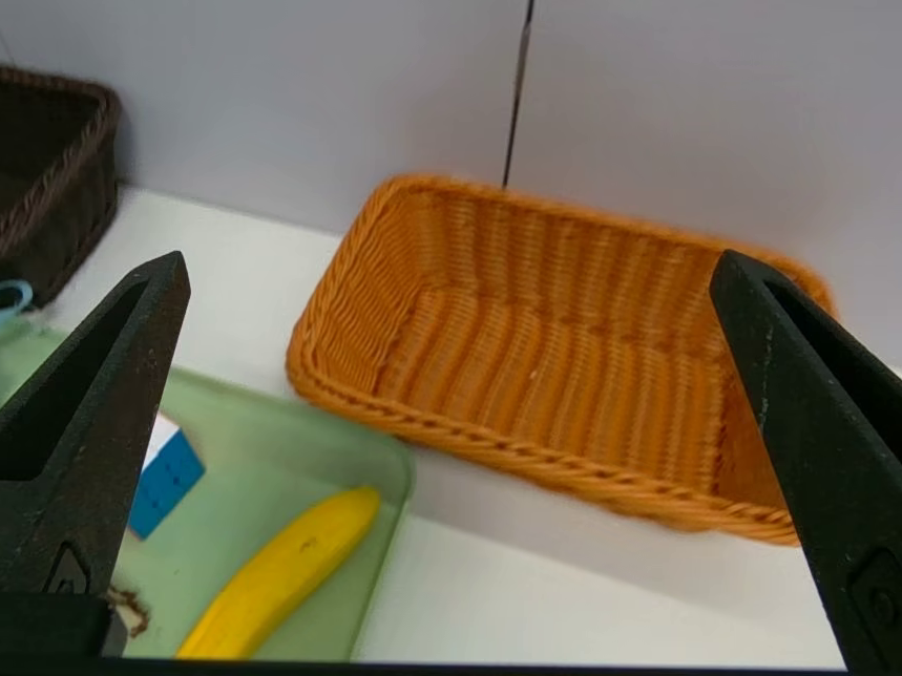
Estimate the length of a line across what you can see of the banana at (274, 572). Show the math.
Real size ≈ 3.4 cm
Edges: (256, 554), (302, 599)
Size in the image = sqrt((302 - 256)^2 + (599 - 554)^2) = 64 px
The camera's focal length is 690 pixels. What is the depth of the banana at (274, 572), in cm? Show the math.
Distance = focal length * real size / size in the image = 690 * 3.4 / 64 = 36.7 cm
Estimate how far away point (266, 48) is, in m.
0.454
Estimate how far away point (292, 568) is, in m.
0.356
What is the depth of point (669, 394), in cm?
46.0
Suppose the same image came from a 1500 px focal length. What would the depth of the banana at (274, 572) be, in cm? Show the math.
Distance = focal length * real size / size in the image = 1500 * 3.4 / 64 = 79.7 cm
